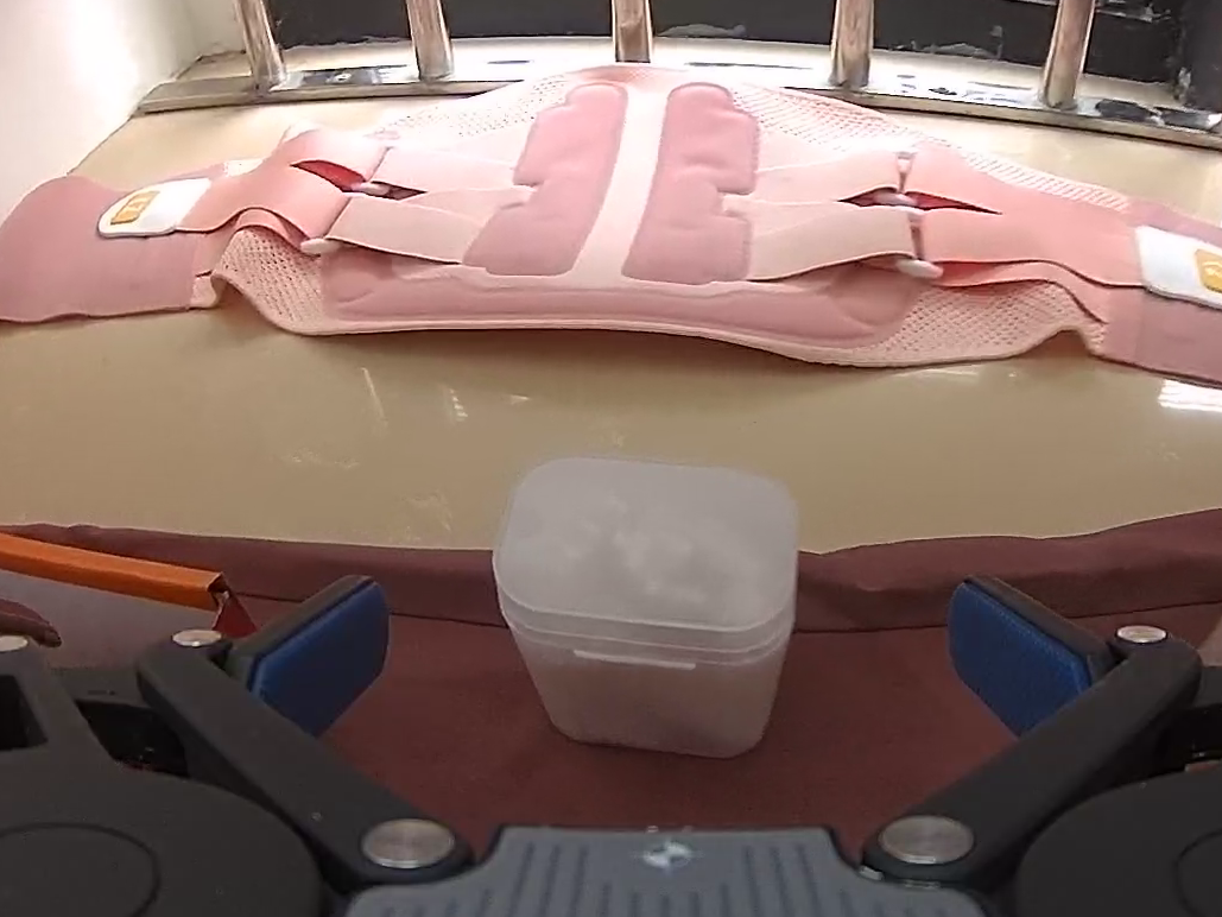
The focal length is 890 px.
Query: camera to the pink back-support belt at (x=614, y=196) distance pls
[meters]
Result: Close to 0.431 m.
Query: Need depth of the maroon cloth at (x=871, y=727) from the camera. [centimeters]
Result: Around 22.9 cm.
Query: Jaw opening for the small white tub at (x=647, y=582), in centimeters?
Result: Around 6.2 cm across.
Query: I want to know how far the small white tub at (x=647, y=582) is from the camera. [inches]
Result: About 7.1 in from the camera.
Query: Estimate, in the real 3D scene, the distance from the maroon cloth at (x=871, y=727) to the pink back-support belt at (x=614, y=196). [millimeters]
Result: Approximately 286 mm.
